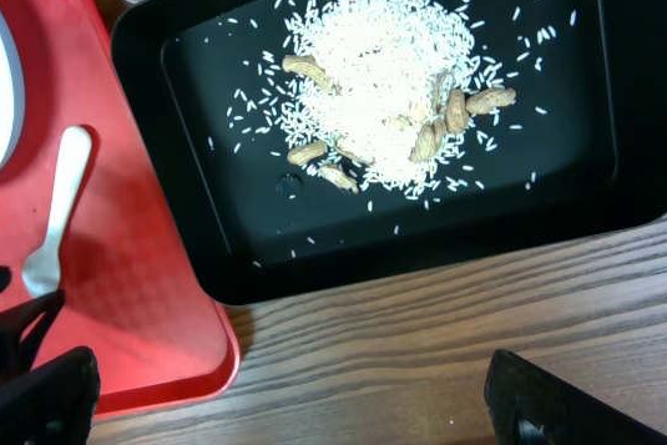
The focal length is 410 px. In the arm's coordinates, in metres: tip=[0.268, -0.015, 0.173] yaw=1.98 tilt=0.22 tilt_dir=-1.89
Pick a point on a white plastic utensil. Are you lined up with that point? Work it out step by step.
White plastic utensil: pixel (41, 264)
Going straight down, the gripper lands at: (338, 196)
Offset right in the picture ~ -0.235 m
Offset up in the picture ~ -0.066 m
Picture right, in the arm's axes = (cos(yaw), sin(yaw)) = (cos(1.98), sin(1.98)) = (-0.398, 0.917)
Picture up, in the arm's axes = (-sin(yaw), cos(yaw)) = (-0.917, -0.398)
Move = offset right * picture right + offset up * picture up = -0.235 * (-0.398, 0.917) + (-0.066) * (-0.917, -0.398) = (0.154, -0.189) m
Target = tip + move = (0.268, -0.015) + (0.154, -0.189) = (0.422, -0.204) m
Distance to move = sqrt(0.154**2 + (-0.189)**2) = 0.244 m
Lined up (within 0.02 m)? 0.244 >= 0.02, so no
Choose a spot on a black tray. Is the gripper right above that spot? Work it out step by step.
Black tray: pixel (604, 150)
Going straight down, the gripper lands at: (338, 196)
Offset right in the picture ~ 0.150 m
Offset up in the picture ~ 0.035 m
Picture right, in the arm's axes = (cos(yaw), sin(yaw)) = (cos(1.98), sin(1.98)) = (-0.398, 0.917)
Picture up, in the arm's axes = (-sin(yaw), cos(yaw)) = (-0.917, -0.398)
Move = offset right * picture right + offset up * picture up = 0.150 * (-0.398, 0.917) + 0.035 * (-0.917, -0.398) = (-0.092, 0.124) m
Target = tip + move = (0.268, -0.015) + (-0.092, 0.124) = (0.176, 0.109) m
Distance to move = sqrt((-0.092)**2 + 0.124**2) = 0.154 m
Lined up (within 0.02 m)? 0.154 >= 0.02, so no
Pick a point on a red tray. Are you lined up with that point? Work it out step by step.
Red tray: pixel (141, 314)
Going straight down, the gripper lands at: (338, 196)
Offset right in the picture ~ -0.153 m
Offset up in the picture ~ -0.105 m
Picture right, in the arm's axes = (cos(yaw), sin(yaw)) = (cos(1.98), sin(1.98)) = (-0.398, 0.917)
Picture up, in the arm's axes = (-sin(yaw), cos(yaw)) = (-0.917, -0.398)
Move = offset right * picture right + offset up * picture up = -0.153 * (-0.398, 0.917) + (-0.105) * (-0.917, -0.398) = (0.157, -0.099) m
Target = tip + move = (0.268, -0.015) + (0.157, -0.099) = (0.425, -0.114) m
Distance to move = sqrt(0.157**2 + (-0.099)**2) = 0.186 m
Lined up (within 0.02 m)? 0.186 >= 0.02, so no
